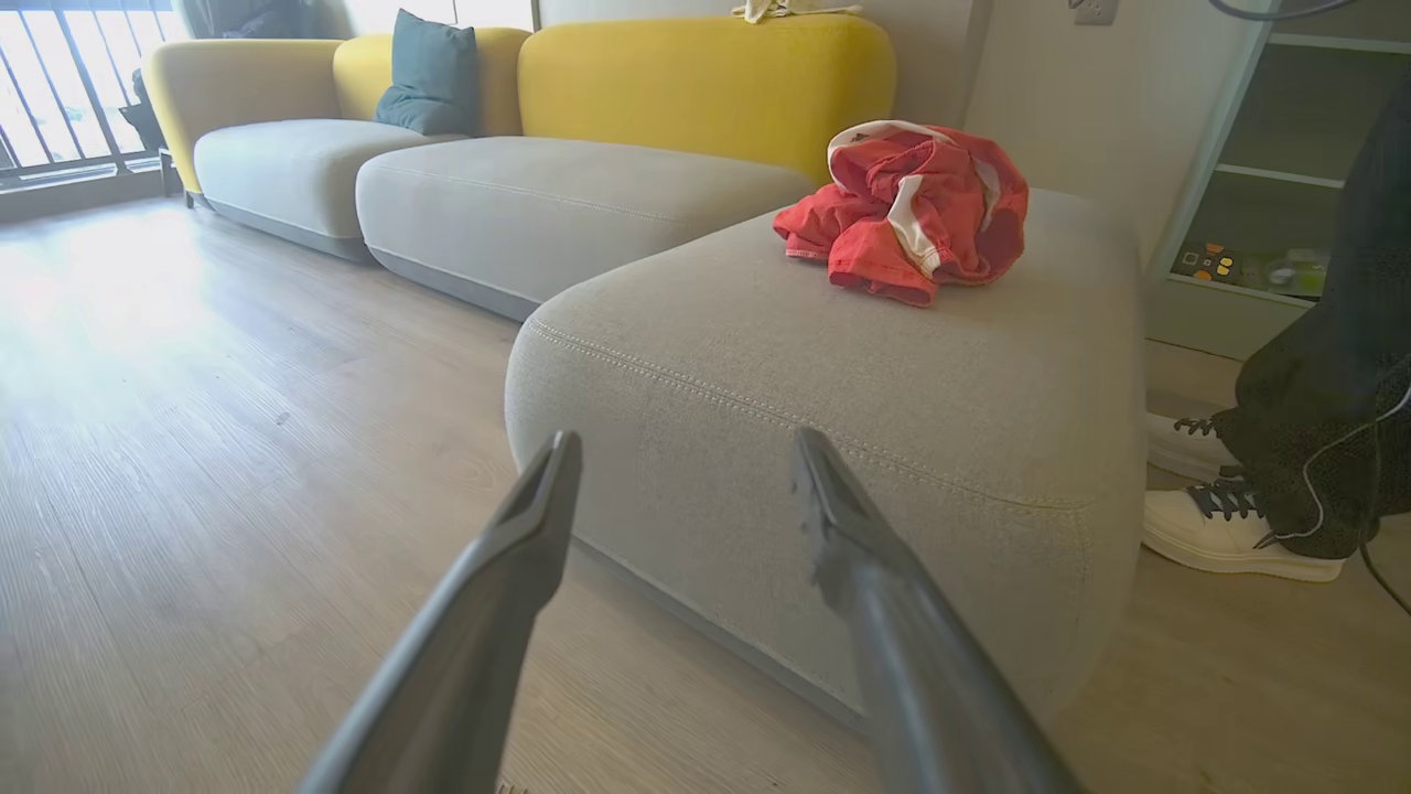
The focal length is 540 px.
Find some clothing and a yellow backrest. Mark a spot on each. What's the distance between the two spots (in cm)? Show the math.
Clothing: at (913, 222), depth ≈ 50.0 cm
Yellow backrest: at (722, 86), depth ≈ 125.4 cm
Difference across the image ≈ 56.1 cm
Depth difference = 125.4 - 50.0 = 75.4 cm
Straight-line distance = √(difference across the image² + depth difference²) = √(56.1² + 75.4²) = 94.0 cm
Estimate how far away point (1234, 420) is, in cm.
77.5
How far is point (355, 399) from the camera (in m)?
0.973
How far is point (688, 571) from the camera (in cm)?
48.4
